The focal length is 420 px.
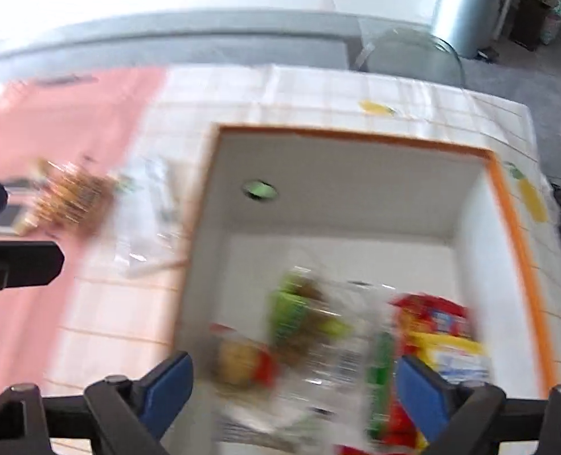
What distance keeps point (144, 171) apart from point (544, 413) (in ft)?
1.40

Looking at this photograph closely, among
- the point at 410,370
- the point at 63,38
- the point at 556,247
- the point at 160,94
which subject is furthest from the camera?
the point at 63,38

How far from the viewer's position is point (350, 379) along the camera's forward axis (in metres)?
0.30

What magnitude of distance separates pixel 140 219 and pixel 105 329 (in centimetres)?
11.2

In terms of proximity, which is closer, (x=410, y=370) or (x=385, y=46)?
(x=410, y=370)

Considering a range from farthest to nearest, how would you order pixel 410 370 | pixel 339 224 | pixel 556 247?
pixel 556 247 → pixel 339 224 → pixel 410 370

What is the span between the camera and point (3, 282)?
13.9 cm

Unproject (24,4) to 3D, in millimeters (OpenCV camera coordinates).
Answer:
(-1164, -1034, 1488)

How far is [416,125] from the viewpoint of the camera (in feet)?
1.59

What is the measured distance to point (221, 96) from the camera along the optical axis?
0.52 m

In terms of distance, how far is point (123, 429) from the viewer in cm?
6.8

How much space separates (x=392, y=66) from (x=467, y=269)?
1.18 meters

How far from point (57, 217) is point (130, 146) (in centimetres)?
12.5

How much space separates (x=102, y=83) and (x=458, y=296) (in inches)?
20.65

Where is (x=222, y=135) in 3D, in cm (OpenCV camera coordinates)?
(-4.2, -6.7, 30.4)

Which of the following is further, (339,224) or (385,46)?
(385,46)

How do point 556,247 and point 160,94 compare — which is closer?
point 556,247

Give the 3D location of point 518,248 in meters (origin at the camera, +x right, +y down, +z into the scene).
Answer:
(0.157, 0.012, 0.251)

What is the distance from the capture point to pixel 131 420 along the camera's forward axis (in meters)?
0.07

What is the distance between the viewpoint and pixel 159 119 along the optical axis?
0.49 metres

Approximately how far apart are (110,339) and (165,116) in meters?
0.28

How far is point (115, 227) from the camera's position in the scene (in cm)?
39.3

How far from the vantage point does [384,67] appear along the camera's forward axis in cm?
132.8
